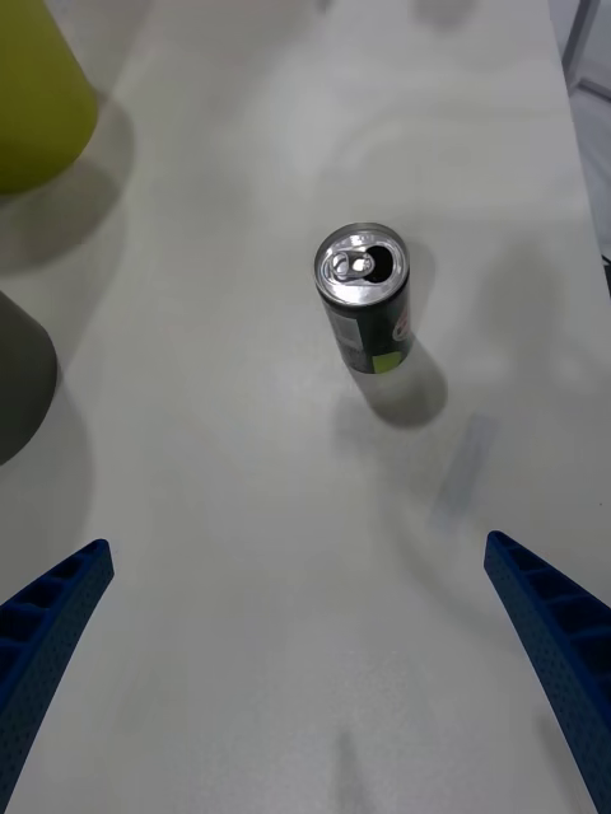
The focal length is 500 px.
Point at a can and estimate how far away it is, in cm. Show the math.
Pixel: (363, 286)
Opposite edges: (322, 299), (408, 296)
Span in the image = sqrt((408 - 322)**2 + (299 - 296)**2) = 86 px
True span ~ 4.8 cm
Depth = focal length * true span / span in the image = 500 * 4.8 / 86 = 27.9 cm
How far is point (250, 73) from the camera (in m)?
0.47
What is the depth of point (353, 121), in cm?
43.1
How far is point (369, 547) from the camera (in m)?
0.33
